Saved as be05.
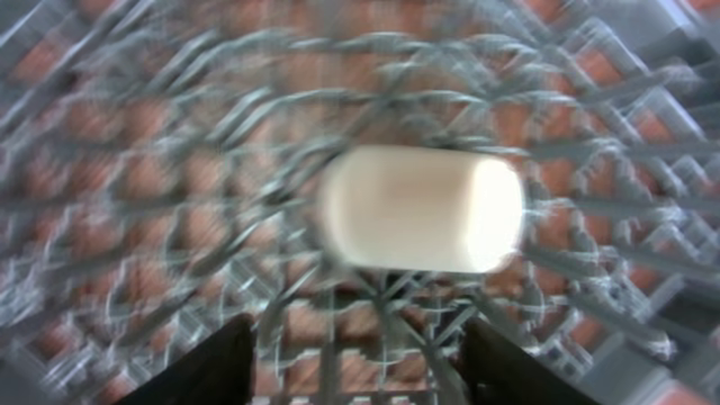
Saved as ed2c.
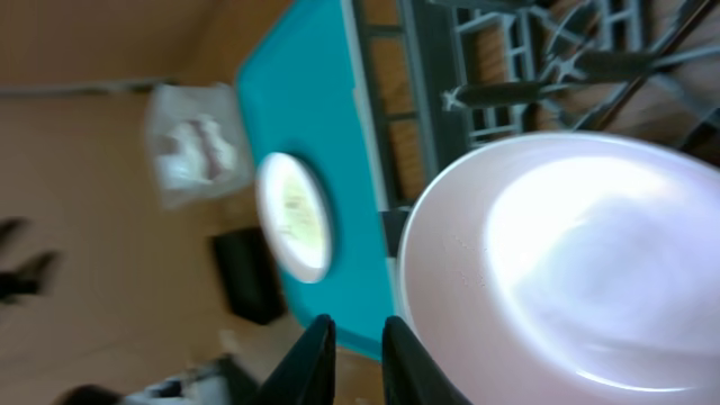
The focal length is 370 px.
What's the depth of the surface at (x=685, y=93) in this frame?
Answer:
Depth: 6.6 inches.
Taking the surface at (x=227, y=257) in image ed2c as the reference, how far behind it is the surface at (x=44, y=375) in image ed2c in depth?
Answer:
Roughly 6.5 inches farther from the camera.
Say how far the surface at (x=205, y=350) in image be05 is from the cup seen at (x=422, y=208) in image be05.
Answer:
Looks like 5.5 inches.
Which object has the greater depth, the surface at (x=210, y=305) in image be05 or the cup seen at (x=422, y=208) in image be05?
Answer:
Farther: the surface at (x=210, y=305) in image be05
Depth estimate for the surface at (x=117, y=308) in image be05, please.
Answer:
That's 10.5 inches.
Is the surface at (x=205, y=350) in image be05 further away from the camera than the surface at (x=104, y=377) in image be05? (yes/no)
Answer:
No.
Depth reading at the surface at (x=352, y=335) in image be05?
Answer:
I'd estimate 10.9 inches.
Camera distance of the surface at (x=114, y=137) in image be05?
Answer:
The depth is 10.2 inches.
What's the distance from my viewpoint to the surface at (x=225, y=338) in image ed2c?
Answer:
It's about 44.5 inches away.
